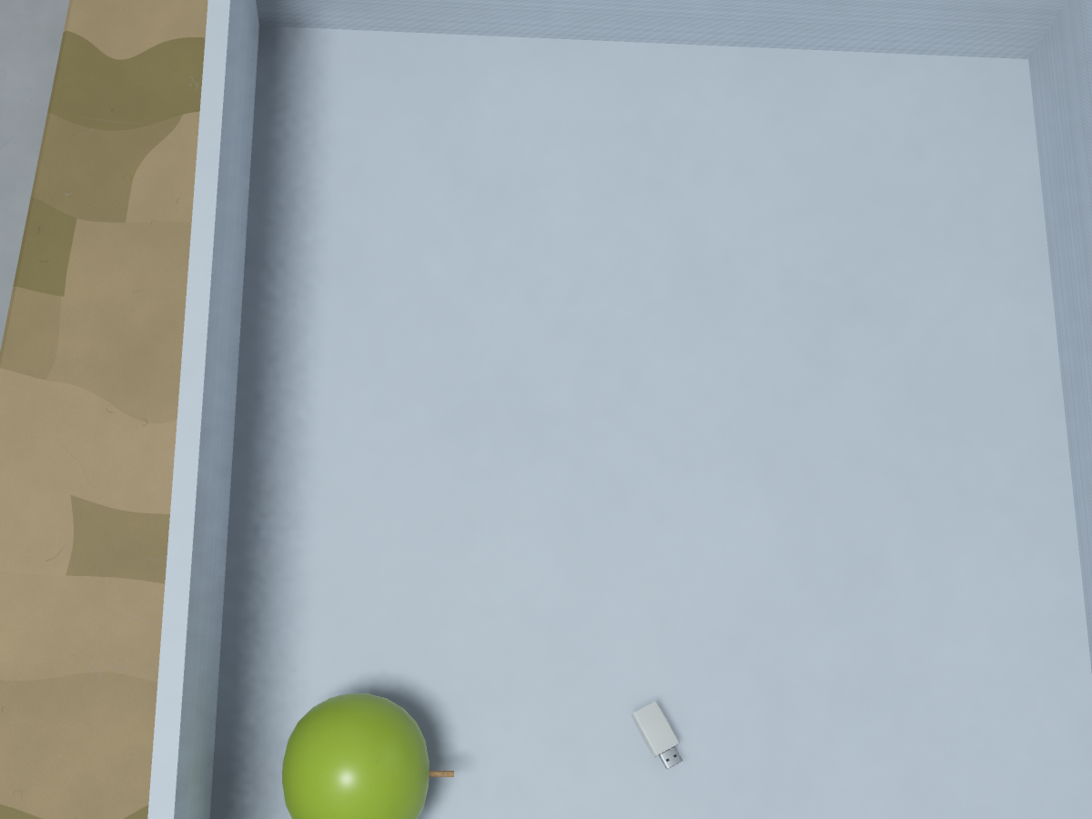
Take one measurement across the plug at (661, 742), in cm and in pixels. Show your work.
Real size ≈ 2.7 cm
Endpoints: (643, 708), (674, 765)
Size in the image = √((674 − 643)² + (765 − 708)²) = 65 px
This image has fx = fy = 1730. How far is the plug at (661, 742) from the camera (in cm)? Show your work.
Depth = focal length × real size ÷ size in the image = 1730 × 2.7 ÷ 65 = 71.9 cm
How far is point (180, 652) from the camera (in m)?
0.622
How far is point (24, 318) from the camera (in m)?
0.785
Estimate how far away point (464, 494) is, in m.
0.772
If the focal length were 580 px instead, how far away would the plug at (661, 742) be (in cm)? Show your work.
Depth = focal length × real size ÷ size in the image = 580 × 2.7 ÷ 65 = 24.1 cm
